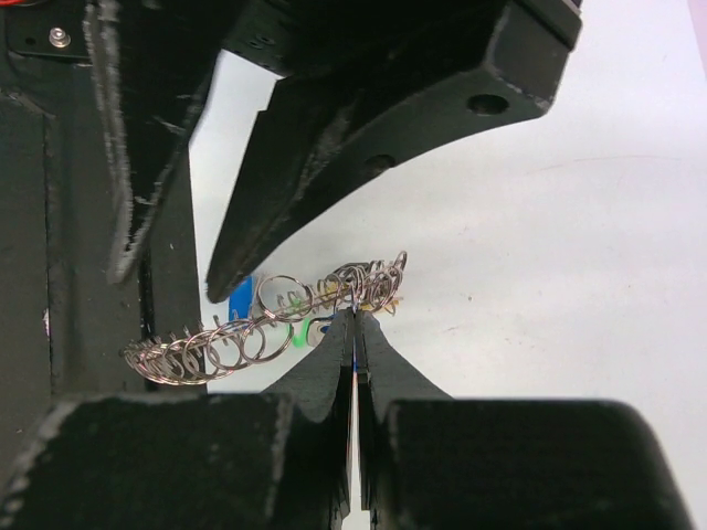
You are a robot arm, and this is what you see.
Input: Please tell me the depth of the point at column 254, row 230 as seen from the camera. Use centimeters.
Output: 12.5 cm
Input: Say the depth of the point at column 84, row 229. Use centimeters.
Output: 32.0 cm
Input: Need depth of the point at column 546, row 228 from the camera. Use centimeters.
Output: 46.7 cm
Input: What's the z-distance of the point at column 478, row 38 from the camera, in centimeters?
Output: 7.5 cm
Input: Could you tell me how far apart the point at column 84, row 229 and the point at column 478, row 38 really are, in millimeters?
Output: 333 mm
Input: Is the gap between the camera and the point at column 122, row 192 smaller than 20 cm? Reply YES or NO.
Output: YES
